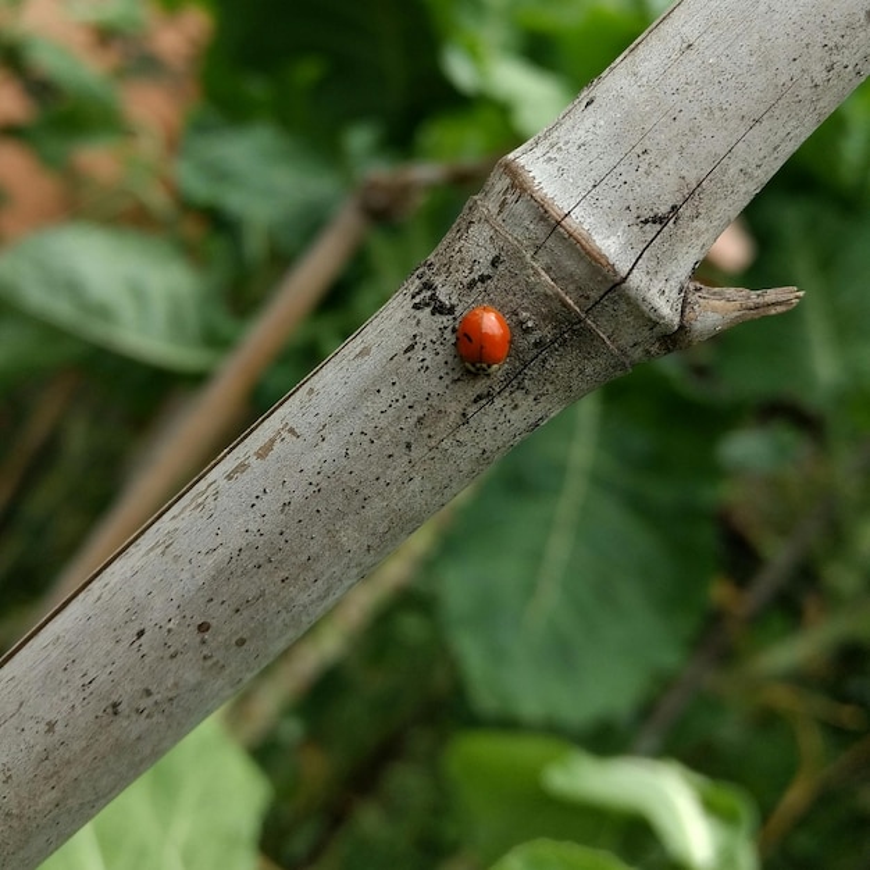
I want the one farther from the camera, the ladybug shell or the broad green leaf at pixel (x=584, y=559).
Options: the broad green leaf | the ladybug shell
the broad green leaf
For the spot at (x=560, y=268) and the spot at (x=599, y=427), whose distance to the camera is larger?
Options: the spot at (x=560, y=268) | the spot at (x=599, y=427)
the spot at (x=599, y=427)
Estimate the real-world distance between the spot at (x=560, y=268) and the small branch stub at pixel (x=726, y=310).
0.6 inches.
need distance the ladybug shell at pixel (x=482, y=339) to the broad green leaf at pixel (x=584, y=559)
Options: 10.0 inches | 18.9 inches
10.0 inches
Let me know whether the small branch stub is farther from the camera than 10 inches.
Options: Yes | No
No
